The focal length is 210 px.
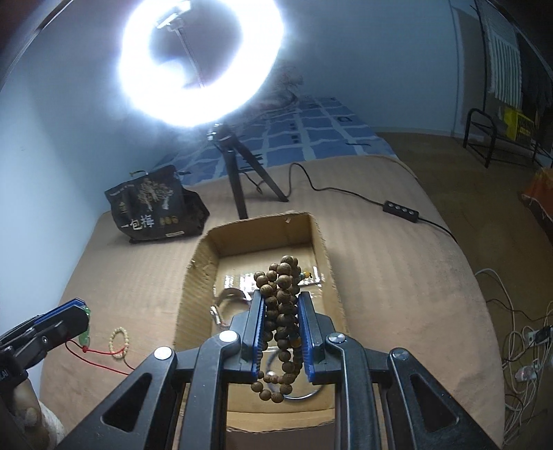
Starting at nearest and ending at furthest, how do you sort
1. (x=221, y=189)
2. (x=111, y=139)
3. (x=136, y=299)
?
1. (x=136, y=299)
2. (x=221, y=189)
3. (x=111, y=139)

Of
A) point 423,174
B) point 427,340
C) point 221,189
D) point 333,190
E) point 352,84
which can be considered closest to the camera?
point 427,340

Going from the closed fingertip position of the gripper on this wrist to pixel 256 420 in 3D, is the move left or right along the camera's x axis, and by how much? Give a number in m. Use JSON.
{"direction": "left", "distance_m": 0.023}

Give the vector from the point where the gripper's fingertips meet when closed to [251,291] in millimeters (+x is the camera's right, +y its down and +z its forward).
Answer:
(-38, 34, 161)

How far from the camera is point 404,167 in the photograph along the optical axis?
449 mm

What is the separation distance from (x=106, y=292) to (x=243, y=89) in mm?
480

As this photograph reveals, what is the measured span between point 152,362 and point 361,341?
23.1cm

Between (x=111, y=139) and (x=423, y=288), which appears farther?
(x=111, y=139)

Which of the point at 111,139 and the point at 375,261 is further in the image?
the point at 111,139

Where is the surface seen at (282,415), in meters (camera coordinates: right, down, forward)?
(0.005, 0.183, 0.169)

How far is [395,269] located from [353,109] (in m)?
1.517

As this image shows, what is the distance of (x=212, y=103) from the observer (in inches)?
10.12

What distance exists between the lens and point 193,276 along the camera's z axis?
270mm

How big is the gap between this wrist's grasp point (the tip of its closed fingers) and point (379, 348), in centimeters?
16.8

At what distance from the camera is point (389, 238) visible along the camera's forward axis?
1.025 feet

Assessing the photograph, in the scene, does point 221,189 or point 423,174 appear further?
point 423,174

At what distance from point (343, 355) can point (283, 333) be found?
4.6 cm

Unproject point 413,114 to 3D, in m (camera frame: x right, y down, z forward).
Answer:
(1.103, -1.031, 1.241)

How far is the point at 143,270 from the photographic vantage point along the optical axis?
37.4cm

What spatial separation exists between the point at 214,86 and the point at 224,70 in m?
0.031

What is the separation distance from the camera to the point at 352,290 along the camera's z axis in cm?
26.9

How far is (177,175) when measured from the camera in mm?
340

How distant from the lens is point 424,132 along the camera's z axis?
132.0 cm

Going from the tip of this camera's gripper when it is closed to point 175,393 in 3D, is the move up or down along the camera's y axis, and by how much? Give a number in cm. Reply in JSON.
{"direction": "down", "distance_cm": 1.8}

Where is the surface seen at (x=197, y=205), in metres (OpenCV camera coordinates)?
(-0.162, -0.072, 0.404)

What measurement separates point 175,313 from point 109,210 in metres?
0.635

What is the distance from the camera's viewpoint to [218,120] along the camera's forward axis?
29.3 cm
